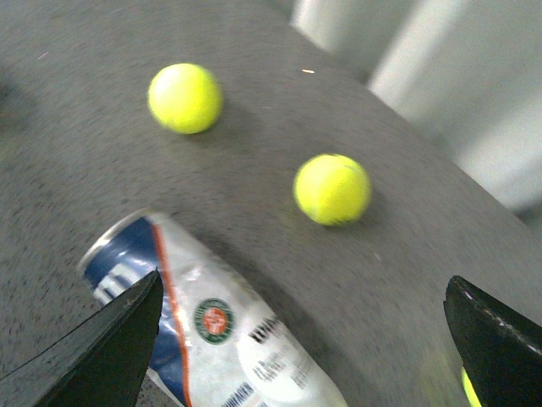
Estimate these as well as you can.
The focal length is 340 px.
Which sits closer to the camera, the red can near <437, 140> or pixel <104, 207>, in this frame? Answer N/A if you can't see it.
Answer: N/A
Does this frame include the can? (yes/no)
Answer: yes
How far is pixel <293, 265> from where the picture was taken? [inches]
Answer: 12.4 inches
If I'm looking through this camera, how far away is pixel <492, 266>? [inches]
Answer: 14.2 inches
